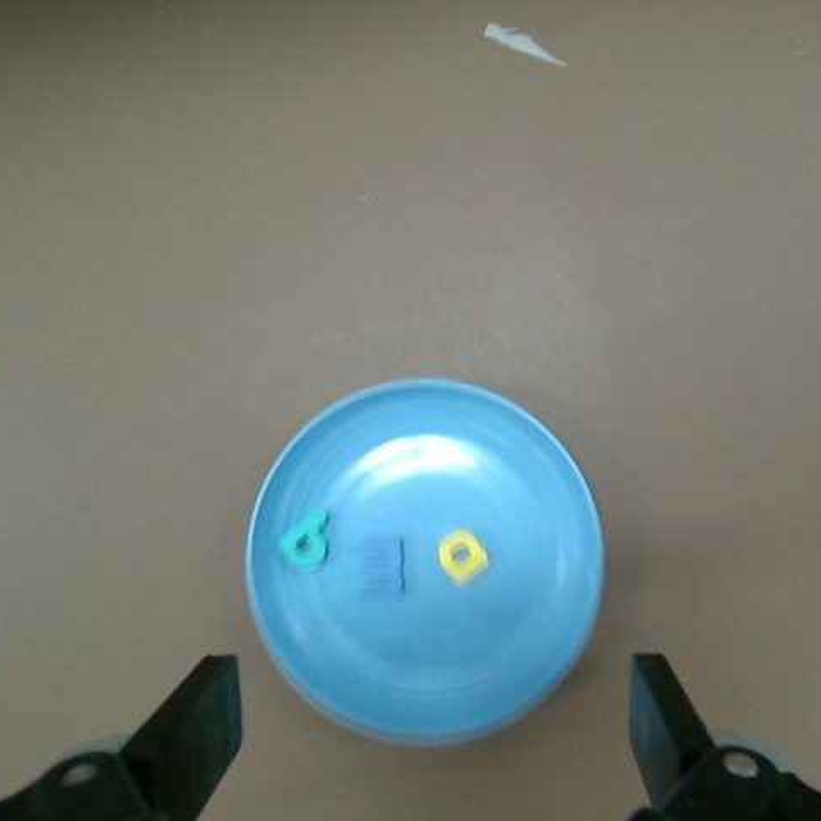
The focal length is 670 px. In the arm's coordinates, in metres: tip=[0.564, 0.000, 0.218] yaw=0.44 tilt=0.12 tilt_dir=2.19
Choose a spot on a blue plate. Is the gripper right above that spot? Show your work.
Blue plate: pixel (426, 548)
Where the gripper would land: (470, 535)
Offset right in the picture: about -0.025 m
Offset up in the picture: about -0.007 m
Picture right, in the arm's axes = (cos(yaw), sin(yaw)) = (cos(0.44), sin(0.44)) = (0.905, 0.426)
Picture up, in the arm's axes = (-sin(yaw), cos(yaw)) = (-0.426, 0.905)
Move = offset right * picture right + offset up * picture up = -0.025 * (0.905, 0.426) + (-0.007) * (-0.426, 0.905) = (-0.020, -0.017) m
New position = tip + move = (0.564, 0.000) + (-0.020, -0.017) = (0.544, -0.017) m
Length of the move = sqrt((-0.020)^2 + (-0.017)^2) = 0.026 m
Lined up (within 0.02 m)? 0.026 >= 0.02, so no
